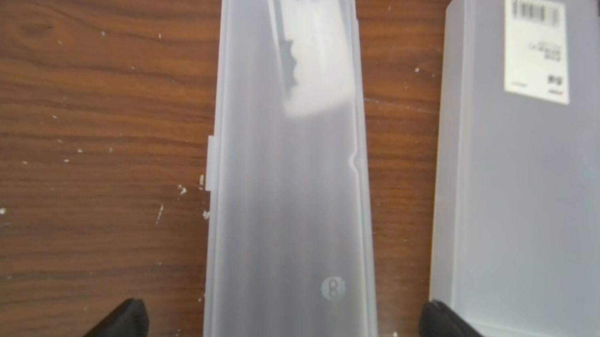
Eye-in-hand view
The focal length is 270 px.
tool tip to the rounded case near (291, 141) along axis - 7cm
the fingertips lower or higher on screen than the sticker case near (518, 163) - Lower
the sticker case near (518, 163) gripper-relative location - Right 11cm, up 2cm, forward 5cm
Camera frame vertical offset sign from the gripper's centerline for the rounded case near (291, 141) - Up
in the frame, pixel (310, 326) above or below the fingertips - Below
